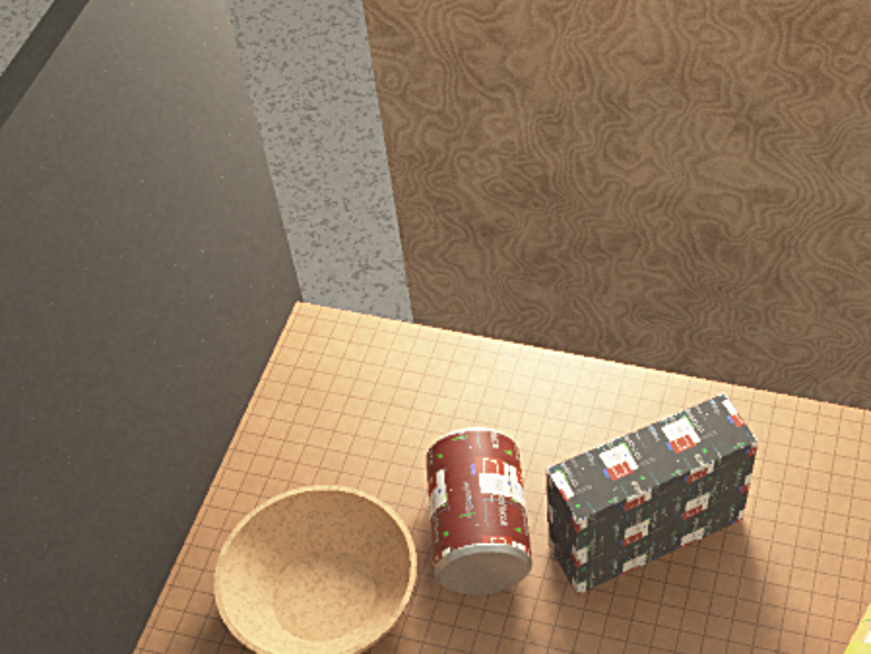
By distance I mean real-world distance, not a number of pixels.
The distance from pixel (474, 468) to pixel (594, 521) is 0.113 m.
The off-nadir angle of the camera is 39°.
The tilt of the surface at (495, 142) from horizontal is 90°.
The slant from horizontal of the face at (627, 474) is 0°.
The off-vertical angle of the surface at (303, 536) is 52°.
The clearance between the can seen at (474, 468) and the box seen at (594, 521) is 0.015 m.
